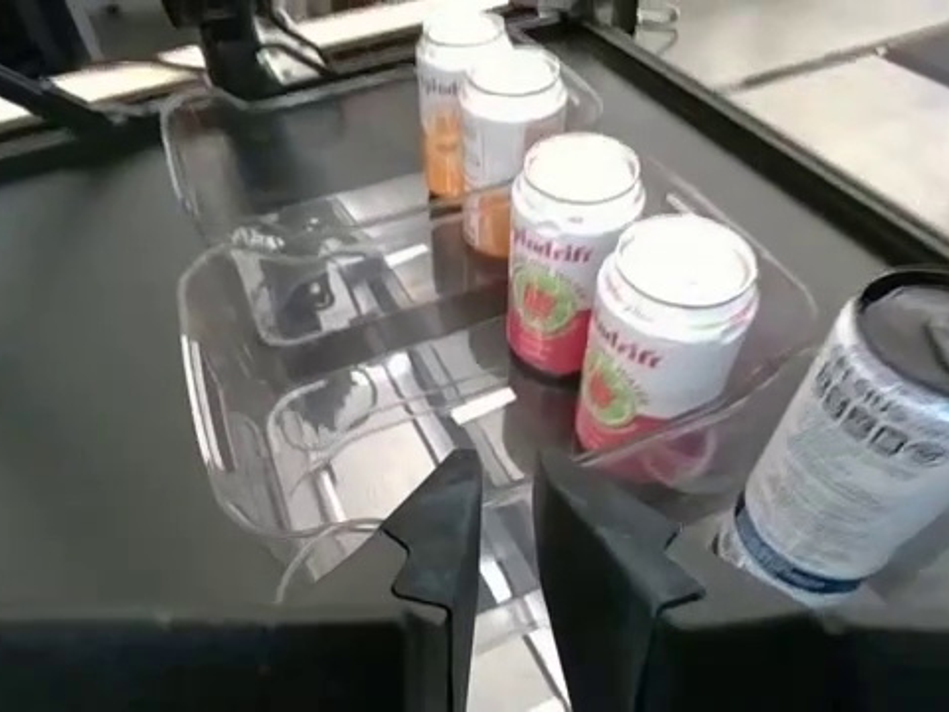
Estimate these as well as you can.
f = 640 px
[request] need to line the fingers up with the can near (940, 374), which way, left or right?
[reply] Right.
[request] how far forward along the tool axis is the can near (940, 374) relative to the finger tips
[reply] 0.067 m.
